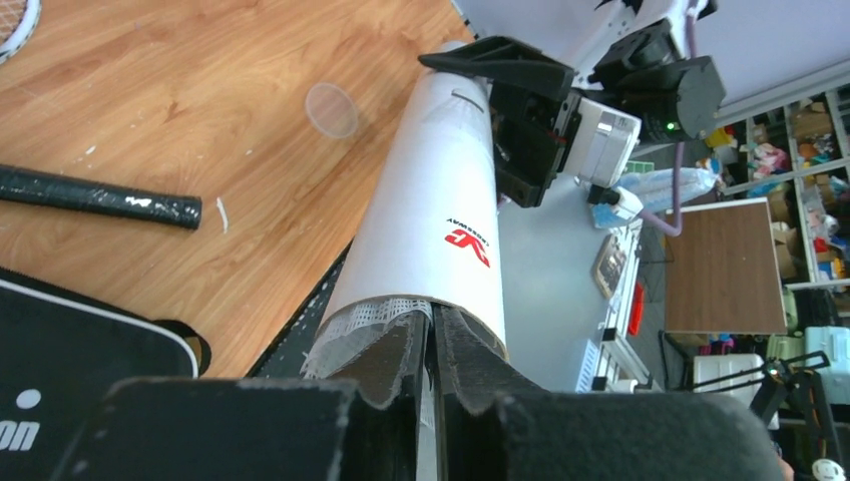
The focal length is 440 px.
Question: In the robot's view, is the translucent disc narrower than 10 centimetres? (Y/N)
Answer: Y.

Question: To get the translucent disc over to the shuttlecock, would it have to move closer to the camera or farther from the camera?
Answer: Closer.

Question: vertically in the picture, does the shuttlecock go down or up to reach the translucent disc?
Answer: Up.

